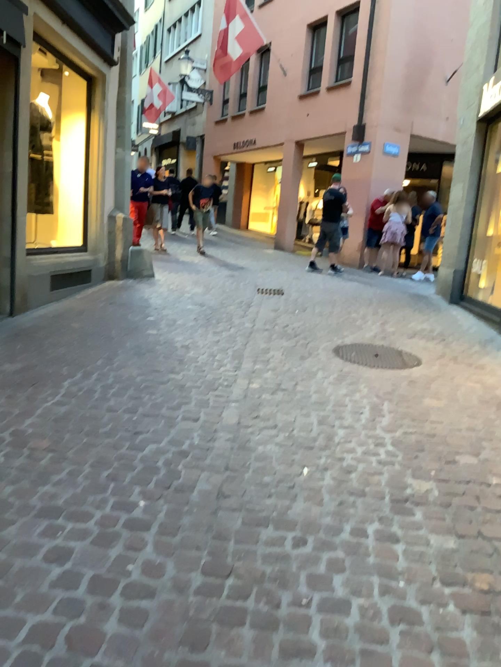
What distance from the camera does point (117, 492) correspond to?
227cm

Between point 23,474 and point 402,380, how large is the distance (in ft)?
8.97

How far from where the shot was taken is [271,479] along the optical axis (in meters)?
2.50

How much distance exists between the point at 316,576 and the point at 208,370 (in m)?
2.21

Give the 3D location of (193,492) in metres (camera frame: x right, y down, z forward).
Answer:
(-0.24, 0.70, 2.34)

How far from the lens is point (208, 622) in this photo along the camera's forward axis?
1.64m

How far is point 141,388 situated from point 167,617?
6.38 feet

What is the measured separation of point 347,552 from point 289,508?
0.33 meters

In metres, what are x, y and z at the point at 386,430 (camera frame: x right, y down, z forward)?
(0.78, 0.59, 3.14)

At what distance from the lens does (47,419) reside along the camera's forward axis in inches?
114

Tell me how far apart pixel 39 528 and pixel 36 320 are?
3096 millimetres

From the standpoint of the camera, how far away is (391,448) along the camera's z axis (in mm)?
2902

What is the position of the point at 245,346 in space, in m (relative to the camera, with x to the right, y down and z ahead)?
(-0.04, 0.17, 4.61)

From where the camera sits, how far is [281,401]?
349 cm

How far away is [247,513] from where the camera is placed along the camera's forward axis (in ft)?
7.27

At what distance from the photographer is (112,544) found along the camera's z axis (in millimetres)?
1939

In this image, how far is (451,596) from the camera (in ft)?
5.99

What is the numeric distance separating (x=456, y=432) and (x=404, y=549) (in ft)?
4.23
